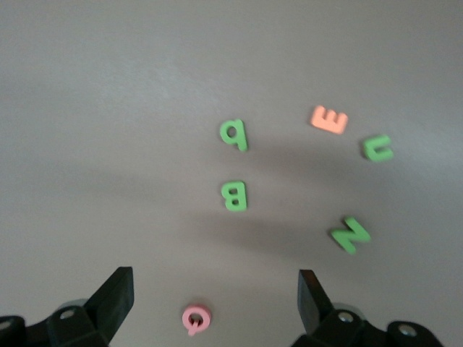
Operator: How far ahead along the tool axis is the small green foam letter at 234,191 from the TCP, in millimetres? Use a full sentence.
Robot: Projected onto the approach axis, the distance from the fingertips to the small green foam letter at 234,191 comes to 144mm.
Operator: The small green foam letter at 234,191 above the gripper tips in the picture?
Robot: Yes.
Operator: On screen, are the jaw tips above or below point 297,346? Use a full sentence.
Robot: In the picture, the jaw tips are above point 297,346.
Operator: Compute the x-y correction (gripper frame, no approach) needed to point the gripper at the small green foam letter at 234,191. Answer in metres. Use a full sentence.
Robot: Aligning the claw with the small green foam letter at 234,191 in the tool frame takes 0.010m to the right and 0.034m up.
